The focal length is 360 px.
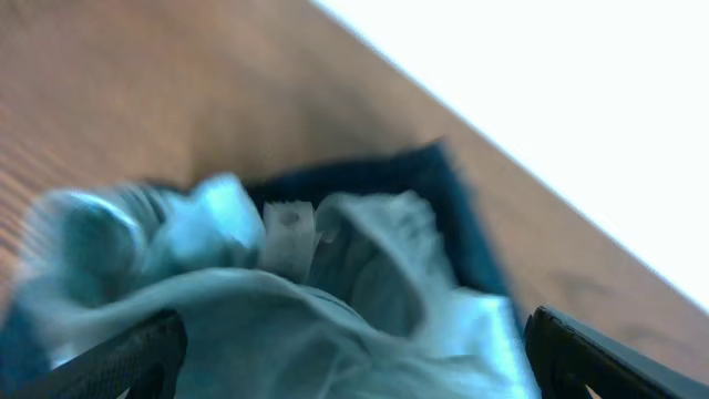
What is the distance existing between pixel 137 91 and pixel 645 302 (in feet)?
1.816

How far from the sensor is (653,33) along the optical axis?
26.0 centimetres

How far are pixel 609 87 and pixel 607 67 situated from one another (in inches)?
0.71

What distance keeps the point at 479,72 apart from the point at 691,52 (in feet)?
0.511

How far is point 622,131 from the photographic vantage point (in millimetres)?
321

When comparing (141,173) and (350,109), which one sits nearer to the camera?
(141,173)

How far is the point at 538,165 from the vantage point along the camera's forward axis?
395 mm

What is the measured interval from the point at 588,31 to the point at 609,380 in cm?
30.2

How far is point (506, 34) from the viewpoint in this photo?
313 mm

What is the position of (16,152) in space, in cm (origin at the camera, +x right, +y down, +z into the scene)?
(-23.5, -3.3, 24.5)

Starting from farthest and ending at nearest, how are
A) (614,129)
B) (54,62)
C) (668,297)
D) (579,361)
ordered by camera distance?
1. (668,297)
2. (614,129)
3. (54,62)
4. (579,361)

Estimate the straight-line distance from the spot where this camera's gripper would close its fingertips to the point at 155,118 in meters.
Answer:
0.270

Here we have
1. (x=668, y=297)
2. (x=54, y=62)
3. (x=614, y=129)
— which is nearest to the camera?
(x=54, y=62)

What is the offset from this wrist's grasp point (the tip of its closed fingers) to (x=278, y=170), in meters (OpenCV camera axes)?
(-0.066, -0.059, 0.212)

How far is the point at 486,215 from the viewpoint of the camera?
1.207 ft

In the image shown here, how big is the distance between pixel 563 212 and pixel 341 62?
0.297 metres

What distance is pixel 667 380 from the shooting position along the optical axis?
0.202ft

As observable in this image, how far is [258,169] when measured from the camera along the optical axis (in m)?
0.301

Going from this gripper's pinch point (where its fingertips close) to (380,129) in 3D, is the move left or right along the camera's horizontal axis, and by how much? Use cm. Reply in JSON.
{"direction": "right", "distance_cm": 2.4}

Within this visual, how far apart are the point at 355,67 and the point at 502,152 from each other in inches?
7.44

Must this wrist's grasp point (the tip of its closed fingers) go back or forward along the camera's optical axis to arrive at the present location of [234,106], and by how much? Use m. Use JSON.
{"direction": "forward", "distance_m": 0.219}

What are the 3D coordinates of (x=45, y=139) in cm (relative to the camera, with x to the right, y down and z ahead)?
(-22.3, -4.4, 25.4)

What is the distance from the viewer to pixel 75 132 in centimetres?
26.3

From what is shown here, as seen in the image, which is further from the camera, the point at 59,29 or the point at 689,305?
the point at 689,305

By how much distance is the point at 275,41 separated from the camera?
355mm

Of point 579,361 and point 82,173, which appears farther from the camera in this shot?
point 82,173

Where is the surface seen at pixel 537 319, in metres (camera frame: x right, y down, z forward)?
(0.046, 0.030, 0.091)
